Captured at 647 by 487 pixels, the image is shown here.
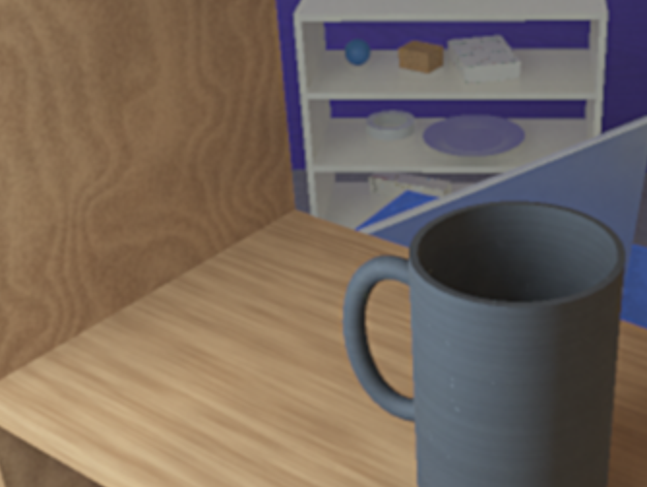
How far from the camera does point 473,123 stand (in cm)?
256.3

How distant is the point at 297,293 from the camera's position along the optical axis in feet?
2.01

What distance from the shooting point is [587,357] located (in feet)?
1.28

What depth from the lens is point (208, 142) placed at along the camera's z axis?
62.7cm

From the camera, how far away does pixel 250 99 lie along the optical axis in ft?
2.11

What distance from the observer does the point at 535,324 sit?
0.38 metres

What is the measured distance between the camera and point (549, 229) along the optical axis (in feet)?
1.44
